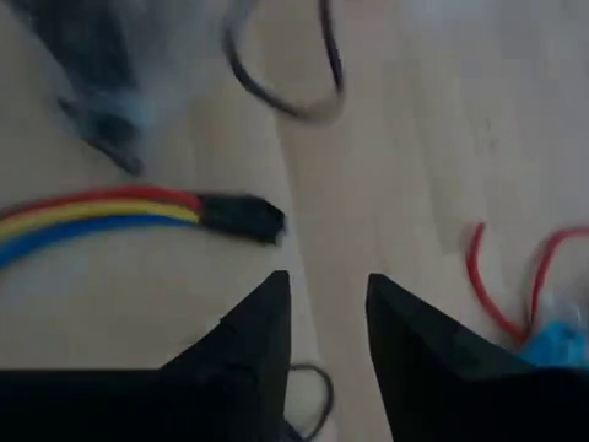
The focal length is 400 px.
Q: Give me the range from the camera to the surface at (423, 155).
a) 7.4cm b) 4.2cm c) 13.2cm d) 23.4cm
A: d) 23.4cm
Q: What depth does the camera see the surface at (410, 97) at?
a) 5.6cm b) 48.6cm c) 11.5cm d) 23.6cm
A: d) 23.6cm
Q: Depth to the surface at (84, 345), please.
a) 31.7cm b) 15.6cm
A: b) 15.6cm
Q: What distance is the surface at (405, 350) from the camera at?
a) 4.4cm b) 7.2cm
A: b) 7.2cm
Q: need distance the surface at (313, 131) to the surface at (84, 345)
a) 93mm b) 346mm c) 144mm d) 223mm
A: c) 144mm
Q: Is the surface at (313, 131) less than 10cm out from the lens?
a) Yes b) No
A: b) No
